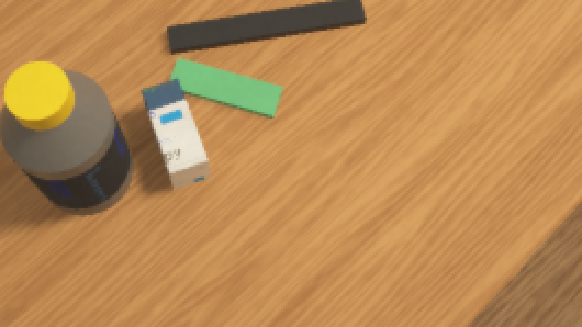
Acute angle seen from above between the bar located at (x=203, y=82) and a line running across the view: 16 degrees
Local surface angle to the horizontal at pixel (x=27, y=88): 0 degrees
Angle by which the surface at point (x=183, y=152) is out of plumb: 89 degrees
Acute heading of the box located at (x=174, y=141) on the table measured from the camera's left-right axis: 69 degrees
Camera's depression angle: 71 degrees
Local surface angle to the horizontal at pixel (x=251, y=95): 1 degree
